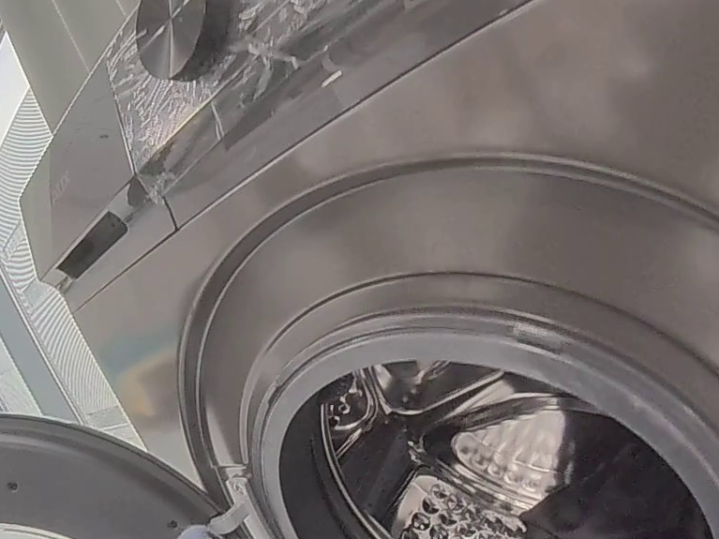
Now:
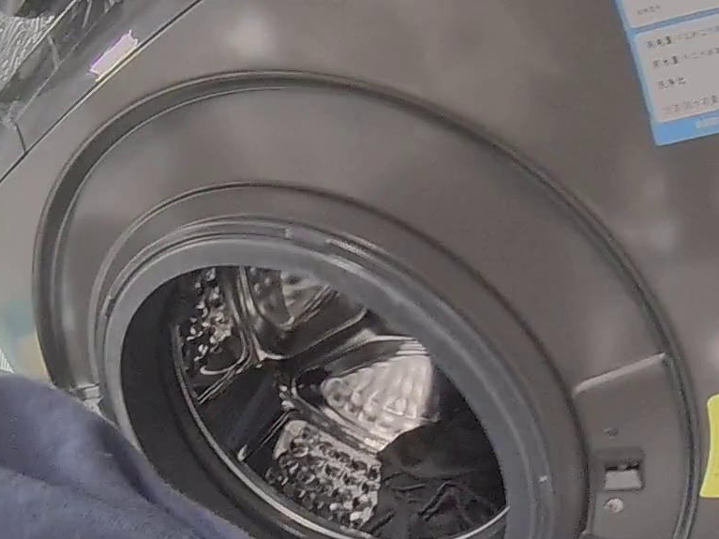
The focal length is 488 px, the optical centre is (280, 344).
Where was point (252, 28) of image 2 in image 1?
[473, 101]
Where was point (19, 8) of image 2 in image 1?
[176, 71]
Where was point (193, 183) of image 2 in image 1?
[391, 269]
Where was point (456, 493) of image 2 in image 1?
out of view
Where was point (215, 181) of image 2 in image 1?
[420, 268]
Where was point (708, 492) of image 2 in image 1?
out of view
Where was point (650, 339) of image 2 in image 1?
out of view
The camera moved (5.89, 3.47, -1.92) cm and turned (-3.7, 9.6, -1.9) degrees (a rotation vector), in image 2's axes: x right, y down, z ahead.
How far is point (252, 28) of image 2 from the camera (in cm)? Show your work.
In image 1: (473, 101)
Lens distortion: too large to triangulate
Depth by eye: about 17.4 cm
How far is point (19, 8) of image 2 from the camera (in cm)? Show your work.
In image 1: (176, 71)
Lens distortion: too large to triangulate
Depth by eye: about 20.1 cm
